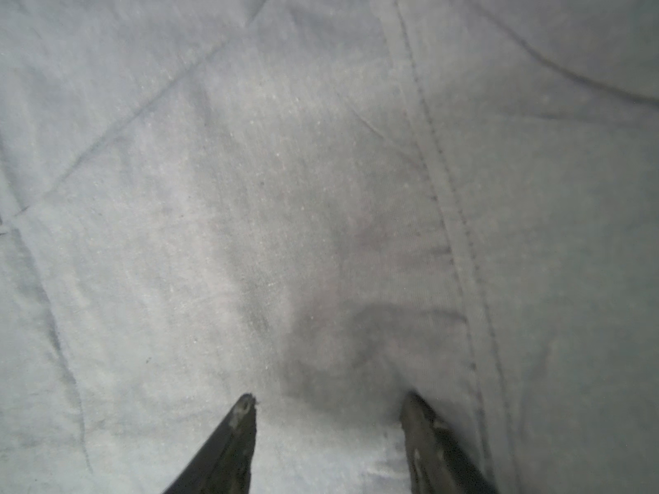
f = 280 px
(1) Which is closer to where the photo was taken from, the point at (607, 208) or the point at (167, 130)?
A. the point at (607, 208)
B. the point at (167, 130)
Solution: A.
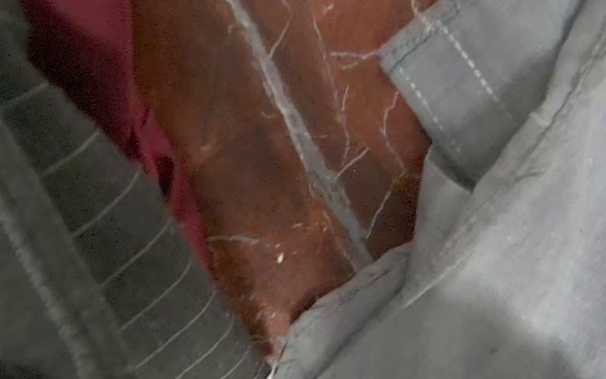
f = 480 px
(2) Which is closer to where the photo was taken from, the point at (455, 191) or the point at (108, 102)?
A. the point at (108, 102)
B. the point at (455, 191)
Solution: A.
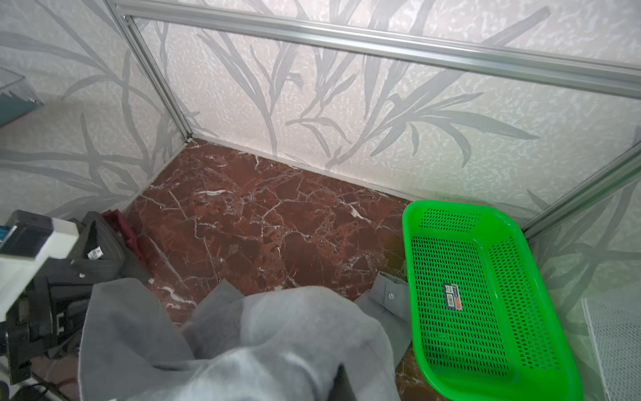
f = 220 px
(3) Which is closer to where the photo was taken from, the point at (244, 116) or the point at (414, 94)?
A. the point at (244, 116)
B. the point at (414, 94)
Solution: B.
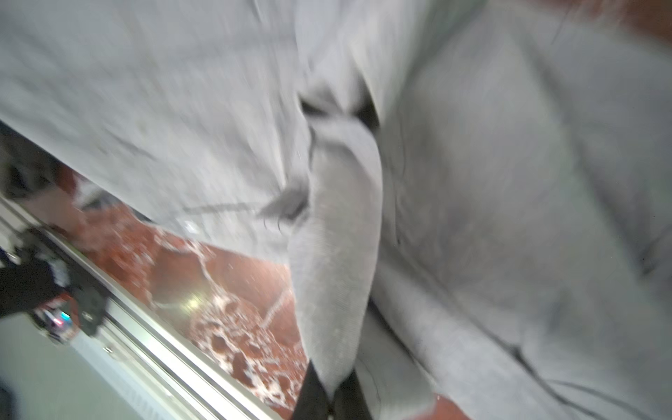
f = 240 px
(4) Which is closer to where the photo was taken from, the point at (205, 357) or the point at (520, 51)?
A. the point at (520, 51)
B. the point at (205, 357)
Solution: A.
